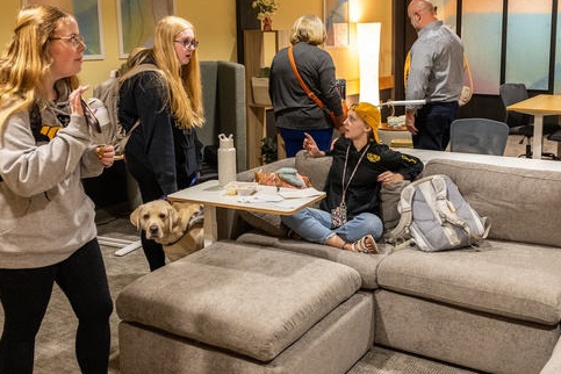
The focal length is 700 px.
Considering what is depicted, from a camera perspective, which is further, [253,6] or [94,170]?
[253,6]

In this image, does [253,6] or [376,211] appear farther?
[253,6]

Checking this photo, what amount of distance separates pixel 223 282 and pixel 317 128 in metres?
2.15

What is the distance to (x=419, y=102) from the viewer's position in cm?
494

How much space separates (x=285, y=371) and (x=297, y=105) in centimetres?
254

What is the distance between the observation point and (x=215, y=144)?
5.96 metres

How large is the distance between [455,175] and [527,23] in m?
6.51

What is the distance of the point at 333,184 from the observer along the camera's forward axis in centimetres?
360

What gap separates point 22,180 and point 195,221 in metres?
1.47

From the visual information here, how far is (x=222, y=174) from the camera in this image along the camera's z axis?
131 inches

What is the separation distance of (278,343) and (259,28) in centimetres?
487

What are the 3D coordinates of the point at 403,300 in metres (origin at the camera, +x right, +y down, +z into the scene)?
(0.55, 0.51, 3.09)

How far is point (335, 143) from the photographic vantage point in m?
3.66

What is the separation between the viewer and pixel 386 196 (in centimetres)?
354

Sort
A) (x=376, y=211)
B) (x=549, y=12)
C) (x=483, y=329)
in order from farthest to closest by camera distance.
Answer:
(x=549, y=12) → (x=376, y=211) → (x=483, y=329)

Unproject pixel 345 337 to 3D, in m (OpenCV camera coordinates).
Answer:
(0.27, 0.63, 2.90)

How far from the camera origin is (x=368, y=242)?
10.7 ft

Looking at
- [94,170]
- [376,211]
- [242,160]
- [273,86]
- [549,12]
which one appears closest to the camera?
[94,170]

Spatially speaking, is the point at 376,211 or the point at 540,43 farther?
the point at 540,43

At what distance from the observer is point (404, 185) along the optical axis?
3502 millimetres

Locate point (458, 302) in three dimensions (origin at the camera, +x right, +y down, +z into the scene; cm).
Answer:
(75, 49, 291)

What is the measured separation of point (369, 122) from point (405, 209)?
519 mm

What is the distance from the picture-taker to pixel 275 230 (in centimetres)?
361
